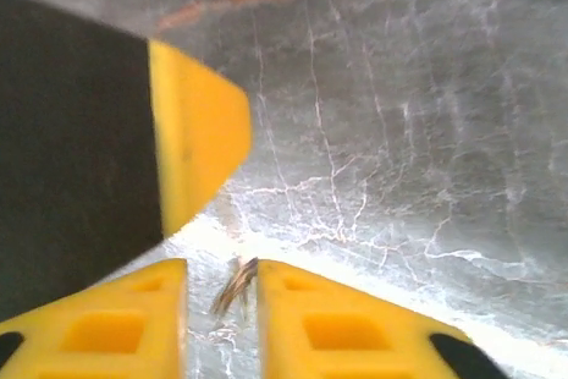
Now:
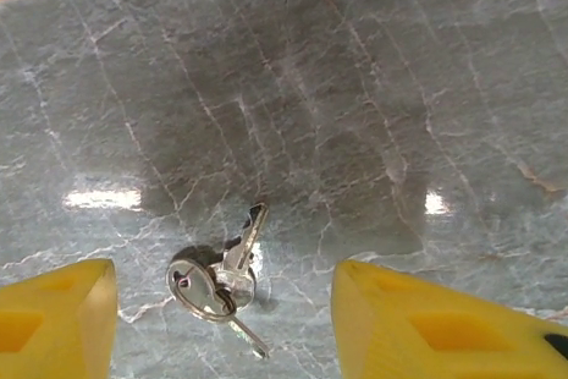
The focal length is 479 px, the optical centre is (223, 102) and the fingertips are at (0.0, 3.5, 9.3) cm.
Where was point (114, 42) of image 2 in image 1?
[326, 44]
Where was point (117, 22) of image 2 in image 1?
[333, 32]
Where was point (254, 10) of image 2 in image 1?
[435, 46]
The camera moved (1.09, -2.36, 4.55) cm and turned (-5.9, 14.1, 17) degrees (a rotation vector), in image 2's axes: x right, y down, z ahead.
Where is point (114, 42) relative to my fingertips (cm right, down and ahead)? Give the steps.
Match in image 1: (326, 44)
Lens distortion: small
With the camera's turn undone = (326, 44) rotated by (5.9, -14.1, -17) degrees = (180, -15)
Parallax in x = 180 - 114 = 66 px
Pixels from centre = 180 - 223 = -43 px
Depth = (focal length · move right - pixels from centre · move ahead) / parallax = (479 · 1.09 - (-43) · 4.55) / 66 = (522.11 - (-195.65)) / 66 = 717.76 / 66 = 10.9 cm
Right of the camera = (x - centre x) · depth / focal length = (114 - 223) · 10.9 / 479 = -2.5 cm
Down from the camera = (y - centre y) · depth / focal length = (42 - 102) · 10.9 / 479 = -1.4 cm
Offset = (right, down, depth) - fingertips = (-2.5, -1.4, 10.9) - (0.0, 3.5, 9.3) = (-2.5, -4.9, 1.6) cm
Would the fingertips close on that exact spot? no
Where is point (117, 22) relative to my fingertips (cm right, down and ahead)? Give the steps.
Match in image 1: (333, 32)
Lens distortion: small
With the camera's turn undone = (333, 32) rotated by (5.9, -14.1, -17) degrees = (183, -29)
Parallax in x = 183 - 117 = 66 px
Pixels from centre = 183 - 223 = -40 px
Depth = (focal length · move right - pixels from centre · move ahead) / parallax = (479 · 1.09 - (-40) · 4.55) / 66 = (522.11 - (-182)) / 66 = 704.11 / 66 = 10.7 cm
Right of the camera = (x - centre x) · depth / focal length = (117 - 223) · 10.7 / 479 = -2.4 cm
Down from the camera = (y - centre y) · depth / focal length = (22 - 102) · 10.7 / 479 = -1.8 cm
Offset = (right, down, depth) - fingertips = (-2.4, -1.8, 10.7) - (0.0, 3.5, 9.3) = (-2.4, -5.3, 1.4) cm
Would the fingertips close on that exact spot? no
